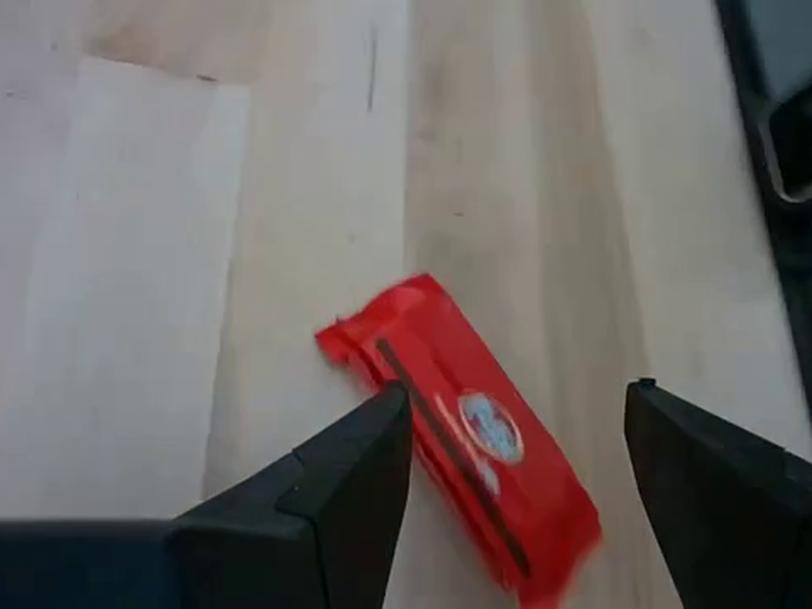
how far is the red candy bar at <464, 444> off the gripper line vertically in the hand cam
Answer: Down by 2.0 centimetres
